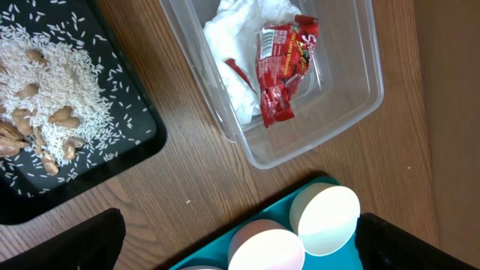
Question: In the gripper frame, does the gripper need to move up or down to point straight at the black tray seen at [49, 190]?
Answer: down

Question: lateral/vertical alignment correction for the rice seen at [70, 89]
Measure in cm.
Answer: 17.9 centimeters left; 0.4 centimeters up

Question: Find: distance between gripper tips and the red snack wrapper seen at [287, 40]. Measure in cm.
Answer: around 23.0 centimeters

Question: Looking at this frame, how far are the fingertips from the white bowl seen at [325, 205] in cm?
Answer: around 30.9 centimeters

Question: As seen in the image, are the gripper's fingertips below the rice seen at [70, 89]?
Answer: yes

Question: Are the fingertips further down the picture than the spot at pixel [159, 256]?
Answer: no

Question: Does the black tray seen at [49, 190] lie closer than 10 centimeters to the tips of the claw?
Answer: no

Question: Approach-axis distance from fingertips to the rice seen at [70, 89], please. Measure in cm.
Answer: around 17.9 centimeters

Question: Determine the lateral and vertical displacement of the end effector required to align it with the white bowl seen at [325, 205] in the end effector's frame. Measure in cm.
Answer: 12.9 centimeters right; 18.3 centimeters down

